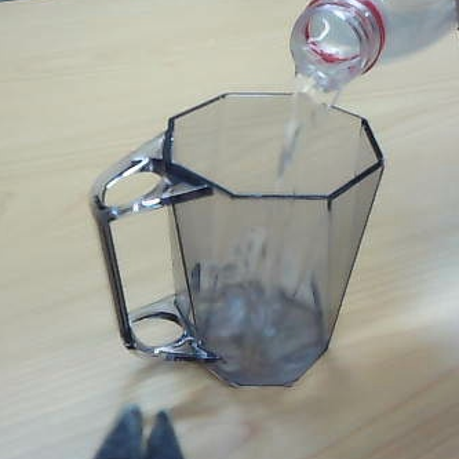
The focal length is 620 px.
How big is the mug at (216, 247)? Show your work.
Actual size ≈ 11.4 cm
Opposite edges: (182, 358), (264, 94)
Size in the image = √((264 − 182)² + (358 − 94)²) = 276 px
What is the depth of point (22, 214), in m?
0.36
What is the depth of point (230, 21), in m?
0.63
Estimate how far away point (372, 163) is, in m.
0.22
